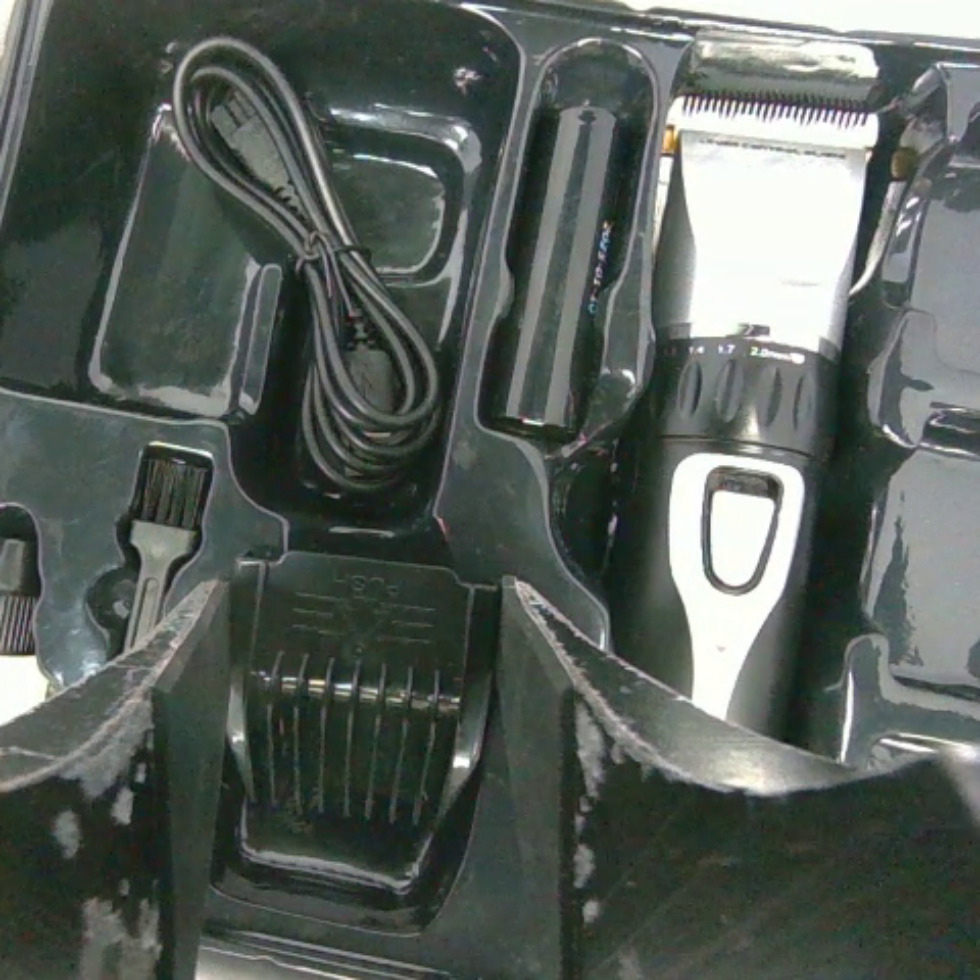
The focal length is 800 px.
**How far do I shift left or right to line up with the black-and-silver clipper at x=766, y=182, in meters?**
0.08 meters right

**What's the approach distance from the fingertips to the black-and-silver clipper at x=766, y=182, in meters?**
~0.07 meters

